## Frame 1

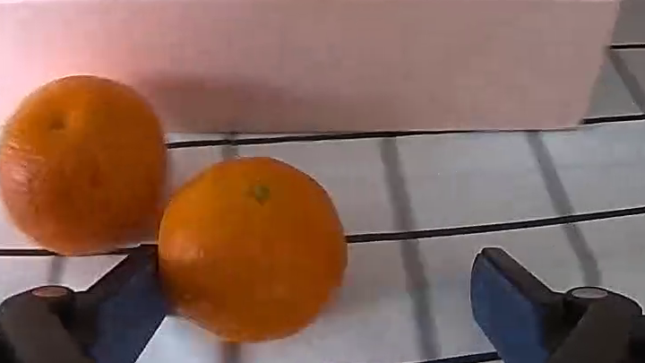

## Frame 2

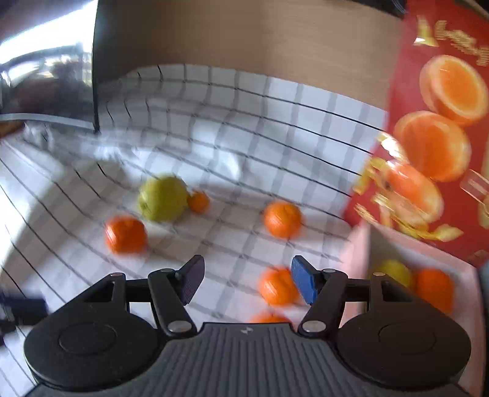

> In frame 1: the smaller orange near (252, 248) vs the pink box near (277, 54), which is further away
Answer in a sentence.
Of the smaller orange near (252, 248) and the pink box near (277, 54), the camera is farther from the pink box.
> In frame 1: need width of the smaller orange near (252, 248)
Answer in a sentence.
The physical width of the smaller orange near (252, 248) comes out to 0.037 m.
